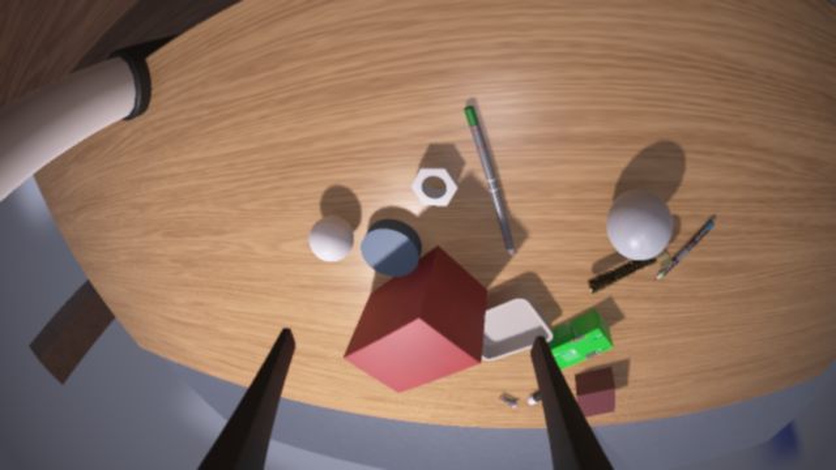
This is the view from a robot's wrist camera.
### How far is the fingertip position from the ball located at x=331, y=238? No need to be exact.
about 18 centimeters

### Distance between end-effector fingertips and the cap? No need to be exact.
about 18 centimeters

### My fingers vs the pen located at x=490, y=176: how far apart, left to right? No need to be exact.
6 centimeters to the right

### how far in front of the tool tip is the pen located at x=490, y=176, along the approach
No need to be exact.
about 16 centimeters

### Along the direction of approach, how far does the ball located at x=639, y=223 lie ahead of the tips? No need to be exact.
about 10 centimeters

### How much reach is still needed along the approach axis to get level with the tray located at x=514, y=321? No need to be exact.
about 16 centimeters

### Which is nearer to the fingers' tips: the bolt located at x=627, y=269 or the box located at x=421, y=325?
the box

